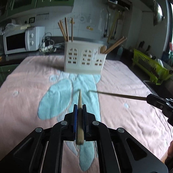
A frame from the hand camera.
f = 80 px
The white holder @ (83, 58) — depth?
Options: 15.9 centimetres | 34.3 centimetres | 7.3 centimetres
Answer:
34.3 centimetres
Depth to pixel (83, 64), please.
Options: 79.1 centimetres | 36.1 centimetres
Answer:
36.1 centimetres
Need depth of pixel (93, 69) from the camera.
Options: 19.2 centimetres | 38.7 centimetres | 77.9 centimetres
Answer:
38.7 centimetres
